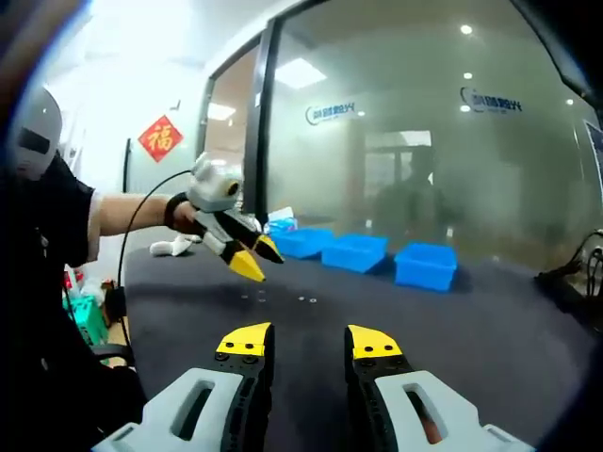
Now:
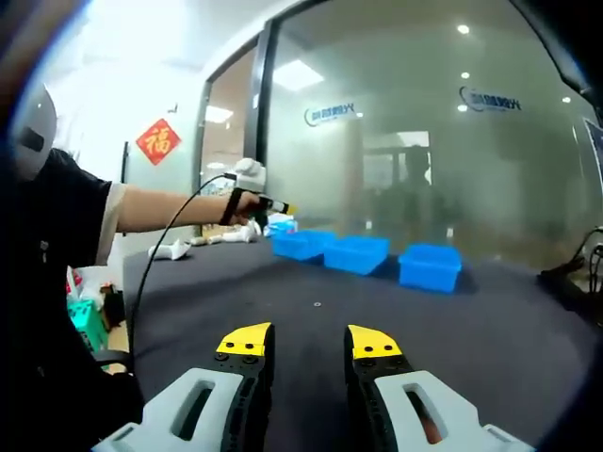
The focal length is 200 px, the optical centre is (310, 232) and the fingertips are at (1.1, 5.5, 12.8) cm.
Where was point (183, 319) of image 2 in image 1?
[183, 317]
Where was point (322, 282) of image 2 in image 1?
[321, 279]
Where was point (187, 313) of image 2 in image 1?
[187, 308]
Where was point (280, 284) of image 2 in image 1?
[278, 281]
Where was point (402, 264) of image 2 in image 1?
[399, 262]
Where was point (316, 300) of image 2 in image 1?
[313, 297]
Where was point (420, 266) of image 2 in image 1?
[417, 265]
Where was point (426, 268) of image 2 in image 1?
[423, 267]
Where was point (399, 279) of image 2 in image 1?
[396, 277]
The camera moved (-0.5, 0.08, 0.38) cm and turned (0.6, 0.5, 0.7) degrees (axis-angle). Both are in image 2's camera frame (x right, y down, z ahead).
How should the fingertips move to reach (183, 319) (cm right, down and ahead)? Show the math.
In image 1: (183, 317)
Lens distortion: too large to triangulate
Depth ≈ 21.1 cm
Right of the camera ≈ -17.3 cm
Down from the camera ≈ 11.8 cm
From the fingertips = (right, down, depth) - fingertips = (-17.3, 11.8, 21.1) - (1.1, 5.5, 12.8) = (-18.4, 6.3, 8.3) cm
Would the fingertips close on that exact spot? no
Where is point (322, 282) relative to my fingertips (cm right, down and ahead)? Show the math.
In image 1: (321, 279)
Lens distortion: small
Corrected for the turn = (321, 279) rotated by (-0.6, -0.5, -0.7) degrees = (320, 281)
Disparity in x = 320 - 322 = -2 px, too small to triangulate
Depth ≈ 37.1 cm
Right of the camera = (x - centre x) * depth / focal length = (322 - 310) * 37.1 / 200 = 2.2 cm
Down from the camera = (y - centre y) * depth / focal length = (282 - 232) * 37.1 / 200 = 9.3 cm
From the fingertips = (right, down, depth) - fingertips = (2.2, 9.3, 37.1) - (1.1, 5.5, 12.8) = (1.1, 3.8, 24.3) cm
Would the fingertips close on that exact spot? no
